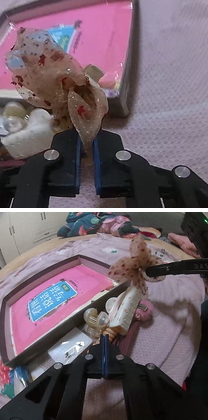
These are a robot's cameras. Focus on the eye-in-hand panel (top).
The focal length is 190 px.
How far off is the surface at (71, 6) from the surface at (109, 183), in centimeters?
~34.4 centimeters
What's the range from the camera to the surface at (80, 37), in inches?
~10.9 inches
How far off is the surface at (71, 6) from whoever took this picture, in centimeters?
~33.1 centimeters
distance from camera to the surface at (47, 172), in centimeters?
~7.4 centimeters
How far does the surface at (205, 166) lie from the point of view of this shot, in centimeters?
~13.9 centimeters
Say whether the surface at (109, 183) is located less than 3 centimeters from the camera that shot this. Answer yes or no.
no
